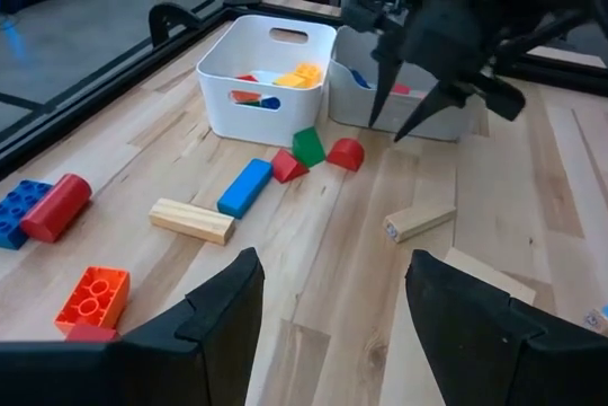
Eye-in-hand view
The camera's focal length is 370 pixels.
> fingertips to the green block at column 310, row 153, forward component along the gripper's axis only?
Along where the gripper points, the separation between its tips and the green block at column 310, row 153 is 31.5 cm.
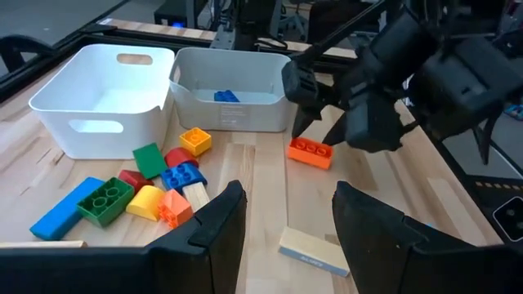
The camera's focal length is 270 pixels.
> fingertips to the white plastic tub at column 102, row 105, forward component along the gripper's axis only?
Along where the gripper points, the separation between its tips and the white plastic tub at column 102, row 105 is 33.8 cm.
